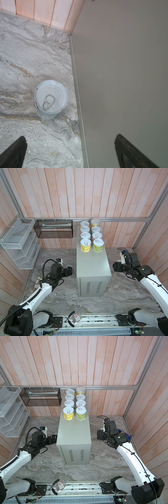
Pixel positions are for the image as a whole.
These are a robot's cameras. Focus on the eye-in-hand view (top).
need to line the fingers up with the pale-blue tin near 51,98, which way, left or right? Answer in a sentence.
To line up with the pale-blue tin near 51,98, the gripper must shift left.
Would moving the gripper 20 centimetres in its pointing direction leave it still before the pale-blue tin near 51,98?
No
